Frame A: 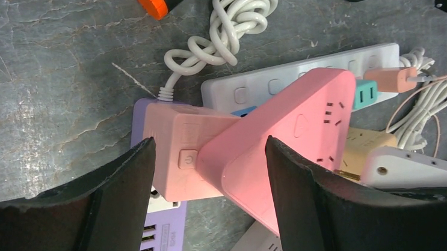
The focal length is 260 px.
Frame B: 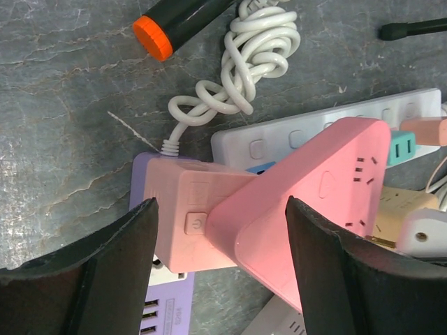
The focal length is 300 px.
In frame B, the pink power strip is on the right.
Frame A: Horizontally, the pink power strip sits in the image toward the right.
